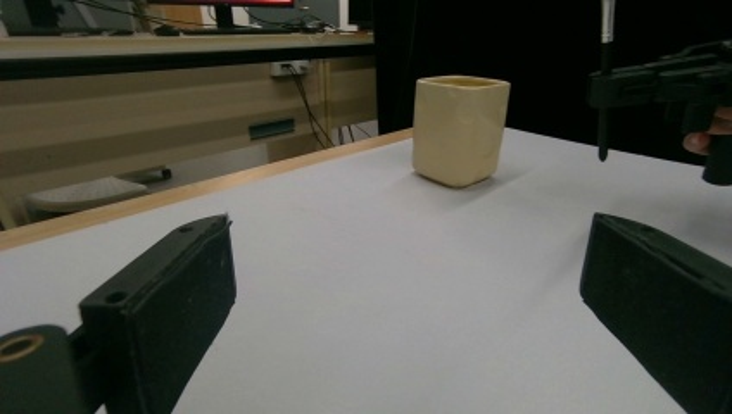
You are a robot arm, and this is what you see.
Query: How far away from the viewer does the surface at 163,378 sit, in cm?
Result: The depth is 6.4 centimeters.
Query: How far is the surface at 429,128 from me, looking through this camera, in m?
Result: About 0.407 meters.
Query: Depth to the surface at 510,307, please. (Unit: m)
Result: Around 0.243 meters.
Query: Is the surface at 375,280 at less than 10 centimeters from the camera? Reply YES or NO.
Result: NO.
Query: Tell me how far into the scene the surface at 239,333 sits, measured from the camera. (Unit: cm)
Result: Close to 22.4 centimeters.
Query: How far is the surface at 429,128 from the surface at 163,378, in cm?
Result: I'd say 37.6 centimeters.
